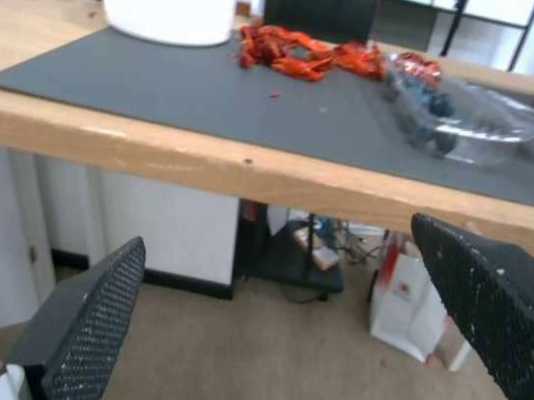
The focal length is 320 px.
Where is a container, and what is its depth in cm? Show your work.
Pixel: (178, 6)
Endpoints: (104, 6), (235, 6)
Size in the image = 235 − 104 = 131 px
Actual size ≈ 18.3 cm
Distance = focal length × actual size / size in the image = 320 × 18.3 / 131 = 44.7 cm
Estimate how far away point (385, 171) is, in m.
0.263
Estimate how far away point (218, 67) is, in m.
0.401
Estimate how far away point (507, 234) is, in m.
0.241
